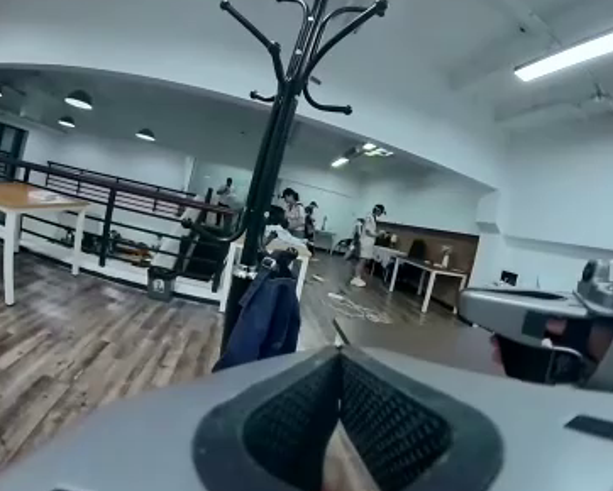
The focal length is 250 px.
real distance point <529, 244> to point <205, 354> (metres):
3.68
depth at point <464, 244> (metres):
3.60
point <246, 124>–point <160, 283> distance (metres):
2.91
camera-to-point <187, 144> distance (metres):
3.85
